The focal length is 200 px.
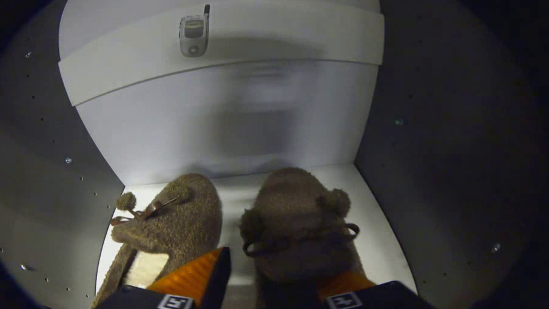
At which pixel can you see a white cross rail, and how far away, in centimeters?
(294, 31), 13.0 centimeters

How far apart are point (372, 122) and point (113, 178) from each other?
332 mm

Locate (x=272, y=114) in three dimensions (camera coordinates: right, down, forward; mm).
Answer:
(-1, -43, 181)

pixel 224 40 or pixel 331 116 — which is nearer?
pixel 224 40

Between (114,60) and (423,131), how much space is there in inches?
10.55

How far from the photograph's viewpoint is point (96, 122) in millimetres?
151

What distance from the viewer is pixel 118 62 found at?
118 millimetres

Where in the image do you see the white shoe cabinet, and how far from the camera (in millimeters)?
[233, 122], 182 millimeters

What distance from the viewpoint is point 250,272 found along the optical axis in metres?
0.130

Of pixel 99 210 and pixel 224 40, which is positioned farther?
pixel 99 210

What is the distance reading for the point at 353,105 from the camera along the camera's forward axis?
183 mm

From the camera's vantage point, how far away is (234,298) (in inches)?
4.31

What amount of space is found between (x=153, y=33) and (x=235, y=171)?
18.9 centimetres

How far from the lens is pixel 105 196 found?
0.184 meters

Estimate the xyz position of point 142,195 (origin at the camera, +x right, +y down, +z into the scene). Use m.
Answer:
(-0.169, 0.059, 0.210)

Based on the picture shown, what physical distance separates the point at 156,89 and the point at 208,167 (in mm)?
113

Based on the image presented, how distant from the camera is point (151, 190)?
217mm

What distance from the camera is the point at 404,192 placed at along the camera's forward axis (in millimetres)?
148

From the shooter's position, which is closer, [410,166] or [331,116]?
[410,166]
